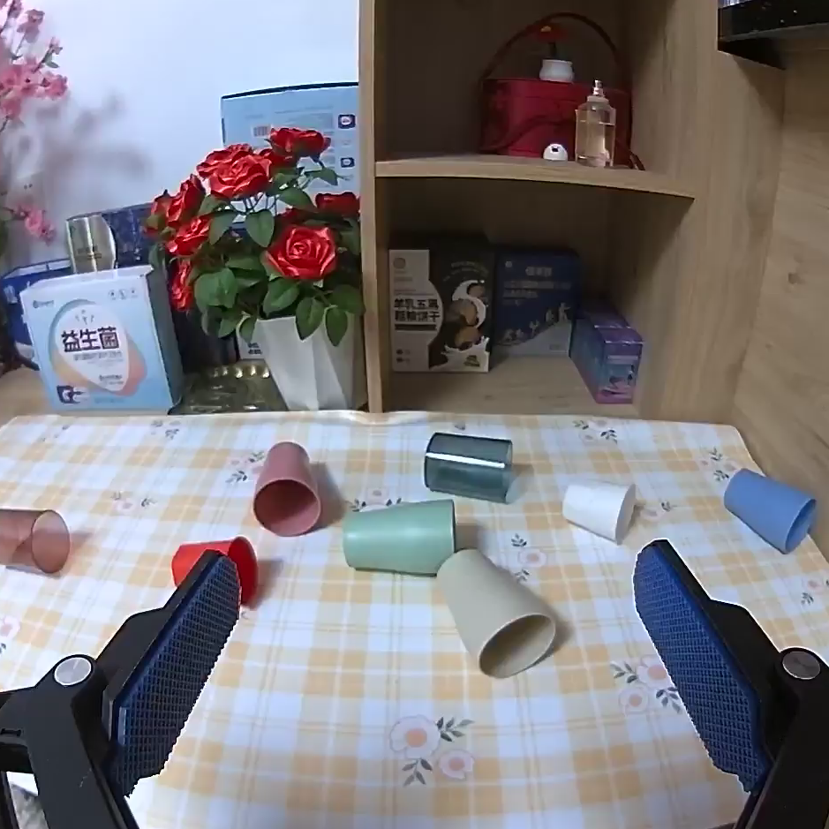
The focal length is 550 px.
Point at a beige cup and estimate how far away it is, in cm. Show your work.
Pixel: (486, 590)
Edge pixels: (459, 632), (527, 588)
Size in the image = sqrt((527 - 459)^2 + (632 - 588)^2) = 81 px
Actual size: about 6.4 cm
Distance = focal length * actual size / size in the image = 550 * 6.4 / 81 = 43.5 cm
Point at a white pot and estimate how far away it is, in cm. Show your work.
Pixel: (315, 374)
Edge pixels: (268, 365), (359, 361)
Size in the image = sqrt((359 - 268)^2 + (365 - 361)^2) = 91 px
Actual size: about 12.9 cm
Distance = focal length * actual size / size in the image = 550 * 12.9 / 91 = 78.0 cm
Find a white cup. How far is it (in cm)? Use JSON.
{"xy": [595, 506], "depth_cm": 54.2}
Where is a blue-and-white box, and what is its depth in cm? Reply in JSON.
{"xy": [104, 339], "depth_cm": 78.1}
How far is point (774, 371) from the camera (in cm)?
63.9
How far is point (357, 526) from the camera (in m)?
0.50
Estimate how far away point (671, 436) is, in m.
0.73
